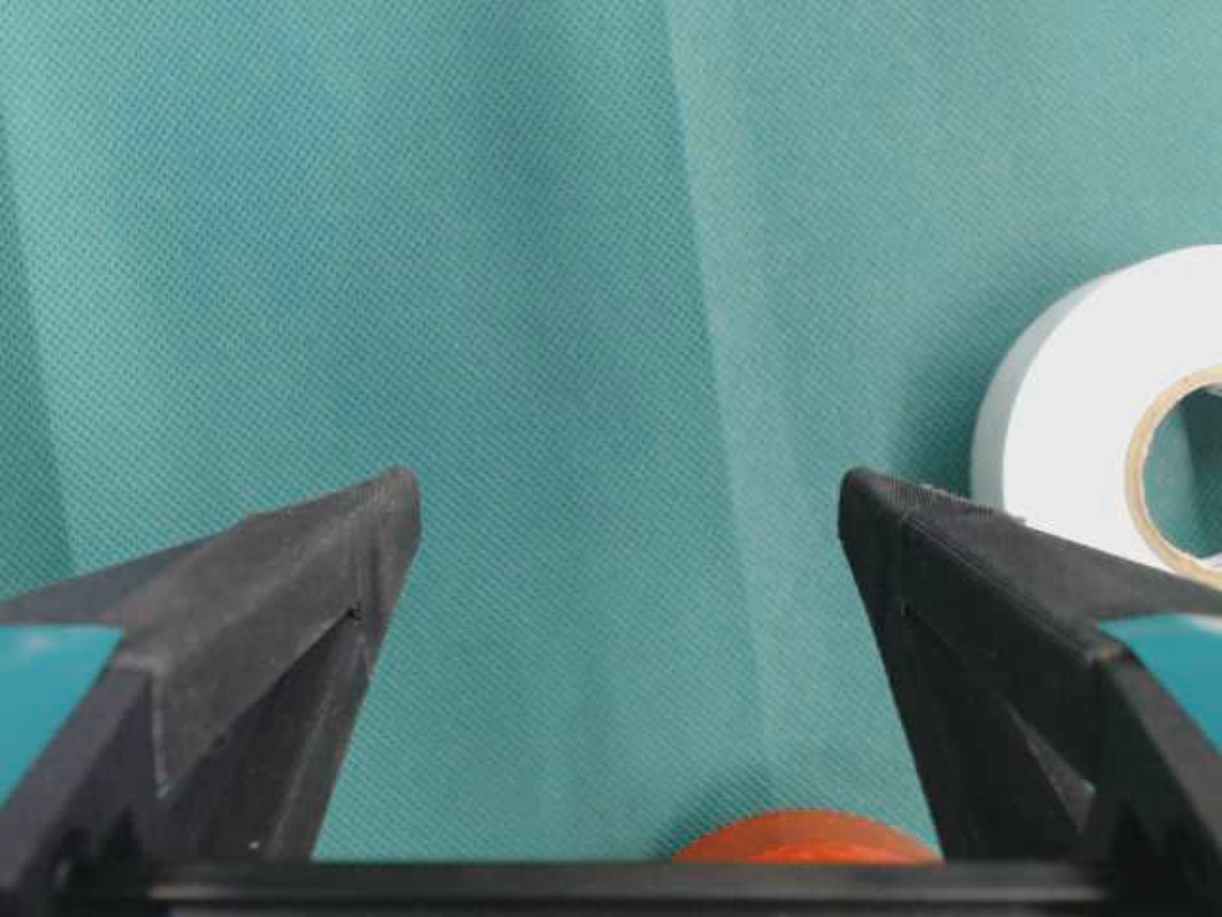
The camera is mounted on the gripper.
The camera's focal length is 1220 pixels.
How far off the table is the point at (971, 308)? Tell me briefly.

Its height is 0.0cm.

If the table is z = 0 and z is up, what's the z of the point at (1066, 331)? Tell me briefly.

It's 2.0cm up.

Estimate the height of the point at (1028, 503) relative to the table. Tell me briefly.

Its height is 1.9cm.

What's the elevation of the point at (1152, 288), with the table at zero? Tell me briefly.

Its height is 2.0cm.

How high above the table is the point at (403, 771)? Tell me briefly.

It's 0.0cm up.

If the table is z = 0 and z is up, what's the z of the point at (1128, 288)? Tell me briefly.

It's 2.0cm up.

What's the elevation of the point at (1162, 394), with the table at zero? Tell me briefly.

It's 1.9cm up.

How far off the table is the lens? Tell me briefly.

It's 21.3cm up.

